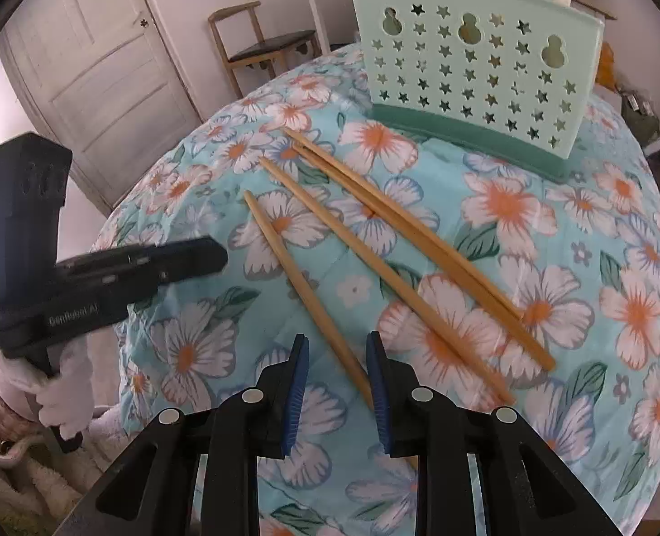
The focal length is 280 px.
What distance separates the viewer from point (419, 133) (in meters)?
0.210

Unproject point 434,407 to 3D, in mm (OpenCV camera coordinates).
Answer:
(30, 39, 68)

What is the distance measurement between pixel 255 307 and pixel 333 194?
87 millimetres

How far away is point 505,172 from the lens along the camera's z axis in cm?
16.3

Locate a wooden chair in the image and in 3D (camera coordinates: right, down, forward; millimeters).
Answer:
(258, 45), at (-388, -1180, 1093)

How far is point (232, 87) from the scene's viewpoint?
124.1cm

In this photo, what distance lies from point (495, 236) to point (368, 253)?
0.076 meters

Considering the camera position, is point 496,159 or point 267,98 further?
point 267,98

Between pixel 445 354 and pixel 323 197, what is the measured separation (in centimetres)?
12.0

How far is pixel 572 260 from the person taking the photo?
0.388 feet

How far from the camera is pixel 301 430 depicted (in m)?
0.107

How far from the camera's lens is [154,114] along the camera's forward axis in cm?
120.7

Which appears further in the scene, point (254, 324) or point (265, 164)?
point (265, 164)

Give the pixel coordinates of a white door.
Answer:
(90, 64)

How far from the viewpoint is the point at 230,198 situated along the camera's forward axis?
199 millimetres

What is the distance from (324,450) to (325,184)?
0.518 ft

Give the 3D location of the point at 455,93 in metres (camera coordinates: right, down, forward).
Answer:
(0.094, -0.133, 0.165)

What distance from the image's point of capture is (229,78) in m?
1.124
